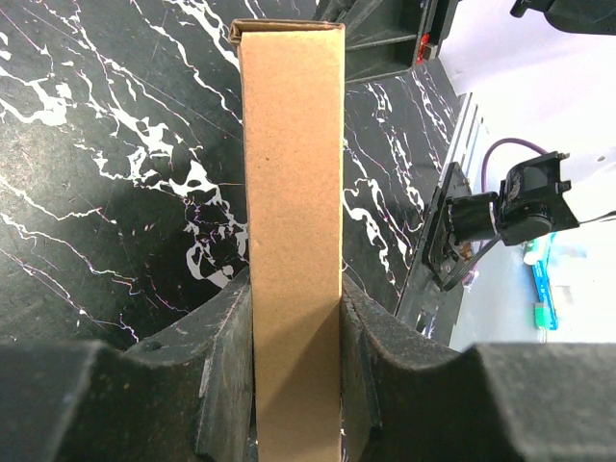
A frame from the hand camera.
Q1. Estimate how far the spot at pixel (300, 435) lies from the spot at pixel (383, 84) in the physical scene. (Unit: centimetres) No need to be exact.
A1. 41 cm

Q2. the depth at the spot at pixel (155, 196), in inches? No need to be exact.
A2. 9 in

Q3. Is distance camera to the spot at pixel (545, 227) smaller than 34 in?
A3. yes

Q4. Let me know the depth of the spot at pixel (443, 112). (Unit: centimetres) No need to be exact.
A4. 57 cm

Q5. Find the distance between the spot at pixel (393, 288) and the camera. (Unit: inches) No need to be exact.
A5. 15 in

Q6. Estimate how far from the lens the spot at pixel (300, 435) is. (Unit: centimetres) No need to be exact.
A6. 13 cm

